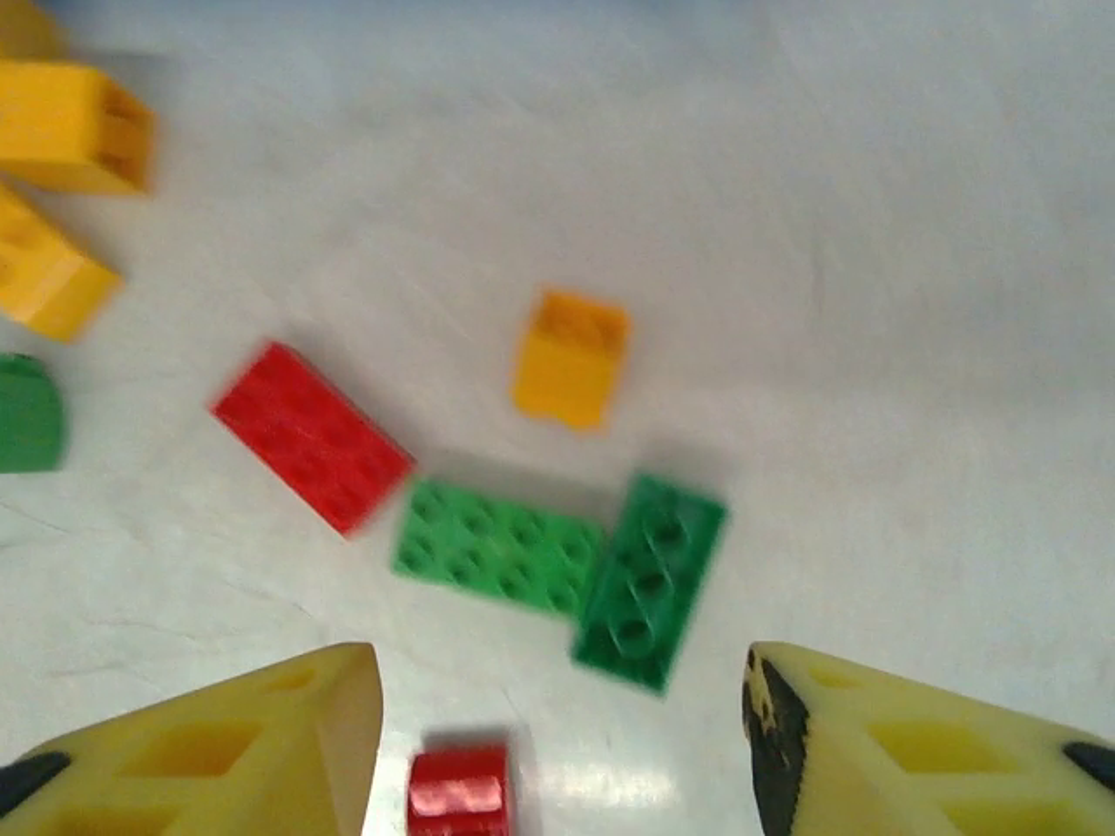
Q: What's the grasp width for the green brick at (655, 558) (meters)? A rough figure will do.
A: 0.03m
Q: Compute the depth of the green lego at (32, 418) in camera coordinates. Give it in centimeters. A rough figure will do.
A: 23cm
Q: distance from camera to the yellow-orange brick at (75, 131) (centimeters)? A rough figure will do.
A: 22cm
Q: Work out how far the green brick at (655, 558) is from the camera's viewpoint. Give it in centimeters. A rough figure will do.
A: 22cm
